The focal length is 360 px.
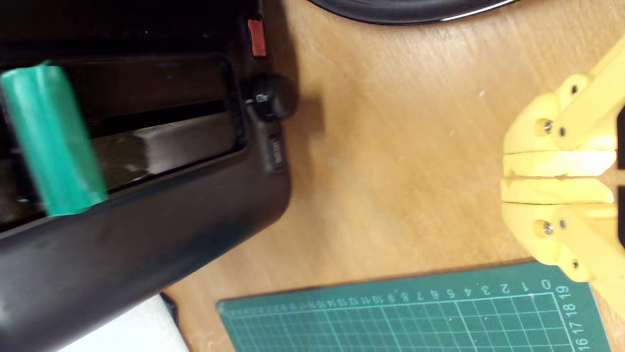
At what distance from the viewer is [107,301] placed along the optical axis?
0.715ft

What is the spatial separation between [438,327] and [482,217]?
0.371 ft

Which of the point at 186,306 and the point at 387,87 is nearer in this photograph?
the point at 387,87

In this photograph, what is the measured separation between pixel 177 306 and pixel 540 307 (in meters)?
0.517

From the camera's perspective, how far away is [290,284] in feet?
1.405

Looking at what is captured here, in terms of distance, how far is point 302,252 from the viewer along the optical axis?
40.3 centimetres

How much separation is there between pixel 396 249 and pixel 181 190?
0.651ft

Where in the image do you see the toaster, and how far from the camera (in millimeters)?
[147, 234], 224 millimeters

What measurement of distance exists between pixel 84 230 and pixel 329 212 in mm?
224

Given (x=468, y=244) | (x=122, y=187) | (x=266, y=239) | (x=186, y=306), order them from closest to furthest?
(x=122, y=187) < (x=468, y=244) < (x=266, y=239) < (x=186, y=306)

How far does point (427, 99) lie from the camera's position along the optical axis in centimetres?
28.1

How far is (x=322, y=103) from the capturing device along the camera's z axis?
33.6 centimetres

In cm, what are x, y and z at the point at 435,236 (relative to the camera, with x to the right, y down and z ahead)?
(11.4, 4.3, 30.7)

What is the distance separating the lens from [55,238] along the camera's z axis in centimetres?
18.3

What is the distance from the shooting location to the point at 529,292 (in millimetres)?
274

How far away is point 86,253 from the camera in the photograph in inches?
7.78

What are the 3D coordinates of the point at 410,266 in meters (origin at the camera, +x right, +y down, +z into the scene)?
(0.099, 0.073, 0.328)

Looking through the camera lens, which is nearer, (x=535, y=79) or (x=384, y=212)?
(x=535, y=79)
